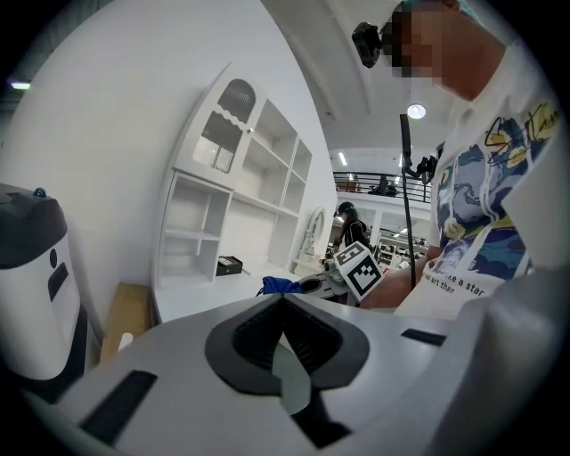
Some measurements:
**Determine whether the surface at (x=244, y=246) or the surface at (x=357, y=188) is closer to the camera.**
surface at (x=244, y=246)

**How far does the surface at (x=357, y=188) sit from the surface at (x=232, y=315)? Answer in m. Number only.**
4.894

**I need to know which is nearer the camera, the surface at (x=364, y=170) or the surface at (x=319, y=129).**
surface at (x=319, y=129)

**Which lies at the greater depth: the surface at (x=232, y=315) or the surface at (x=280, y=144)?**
surface at (x=280, y=144)

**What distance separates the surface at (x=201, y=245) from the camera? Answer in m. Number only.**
0.741

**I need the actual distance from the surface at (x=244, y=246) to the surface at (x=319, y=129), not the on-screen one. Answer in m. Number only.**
1.843

